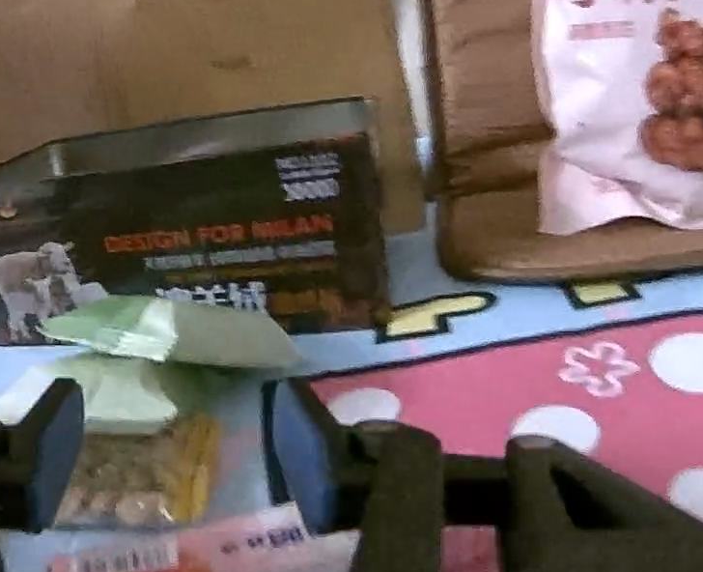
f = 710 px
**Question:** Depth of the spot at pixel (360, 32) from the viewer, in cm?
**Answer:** From the viewpoint of this photo, the spot at pixel (360, 32) is 41.5 cm away.

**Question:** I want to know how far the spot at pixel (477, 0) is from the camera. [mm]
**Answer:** The spot at pixel (477, 0) has a depth from the camera of 392 mm.

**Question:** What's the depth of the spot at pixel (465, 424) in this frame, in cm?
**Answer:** The spot at pixel (465, 424) sits 23.6 cm from the camera.

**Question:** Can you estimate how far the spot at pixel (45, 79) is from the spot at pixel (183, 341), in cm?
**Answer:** Measured point to point, the spot at pixel (183, 341) and the spot at pixel (45, 79) are 29.1 cm apart.

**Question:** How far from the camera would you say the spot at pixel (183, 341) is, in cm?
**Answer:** The depth of the spot at pixel (183, 341) is 22.2 cm.

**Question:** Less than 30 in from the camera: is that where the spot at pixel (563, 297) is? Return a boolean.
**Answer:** true

